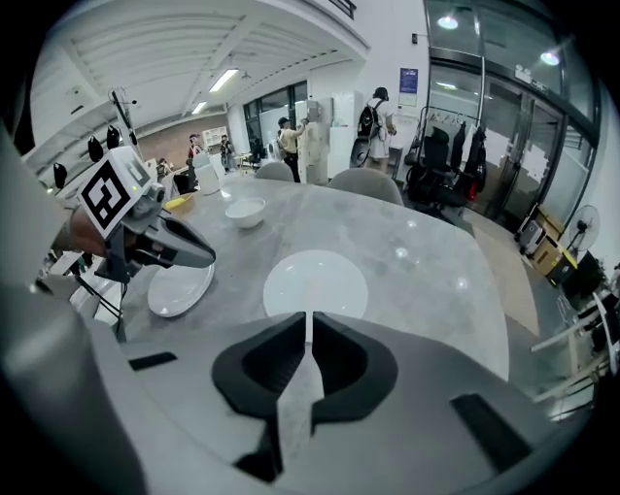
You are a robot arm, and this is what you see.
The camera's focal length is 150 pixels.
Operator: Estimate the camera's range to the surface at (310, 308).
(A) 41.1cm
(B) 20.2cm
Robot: B
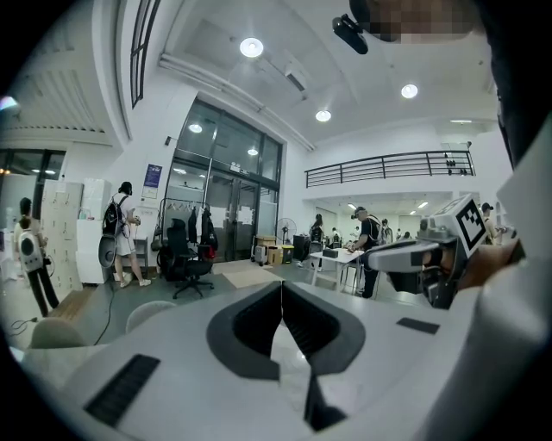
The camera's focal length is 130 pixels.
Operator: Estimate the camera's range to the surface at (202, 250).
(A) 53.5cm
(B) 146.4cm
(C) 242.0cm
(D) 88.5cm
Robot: C
